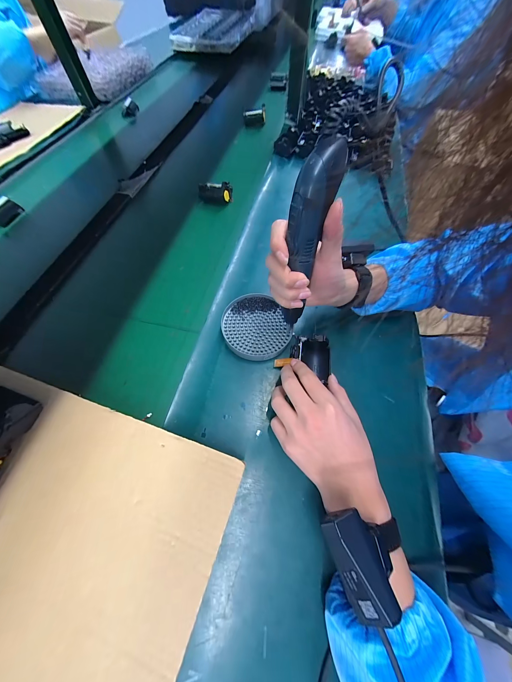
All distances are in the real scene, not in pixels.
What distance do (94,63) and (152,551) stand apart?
1.511m

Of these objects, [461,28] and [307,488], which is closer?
[307,488]

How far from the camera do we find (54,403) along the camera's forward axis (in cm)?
27.8

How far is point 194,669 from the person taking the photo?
0.211 meters

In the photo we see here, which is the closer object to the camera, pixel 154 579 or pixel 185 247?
pixel 154 579

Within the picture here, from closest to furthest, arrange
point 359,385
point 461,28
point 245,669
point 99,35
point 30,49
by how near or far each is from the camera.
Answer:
point 245,669
point 359,385
point 461,28
point 30,49
point 99,35

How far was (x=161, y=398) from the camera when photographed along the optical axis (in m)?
0.335

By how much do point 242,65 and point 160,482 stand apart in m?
1.508

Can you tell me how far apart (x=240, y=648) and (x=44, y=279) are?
1.952 feet

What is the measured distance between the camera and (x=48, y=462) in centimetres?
24.8

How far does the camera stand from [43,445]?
25.6cm

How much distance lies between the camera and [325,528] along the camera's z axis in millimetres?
196

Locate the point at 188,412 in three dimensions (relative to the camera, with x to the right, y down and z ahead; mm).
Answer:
(-93, 99, 316)

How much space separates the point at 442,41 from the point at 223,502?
1256 mm

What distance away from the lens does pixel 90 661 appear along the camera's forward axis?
18.0 cm

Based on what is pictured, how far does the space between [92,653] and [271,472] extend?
7.94 inches

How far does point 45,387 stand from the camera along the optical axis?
28.7 cm

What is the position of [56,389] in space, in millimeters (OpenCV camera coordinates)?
(-249, 61, 286)

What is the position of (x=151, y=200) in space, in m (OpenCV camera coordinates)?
(-0.291, -0.391, 0.639)

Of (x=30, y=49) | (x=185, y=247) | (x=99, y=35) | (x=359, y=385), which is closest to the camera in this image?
(x=359, y=385)

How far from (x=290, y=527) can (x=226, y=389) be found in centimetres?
17.9

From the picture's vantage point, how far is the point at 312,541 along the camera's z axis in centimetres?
25.7

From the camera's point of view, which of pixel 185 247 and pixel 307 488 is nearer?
pixel 307 488
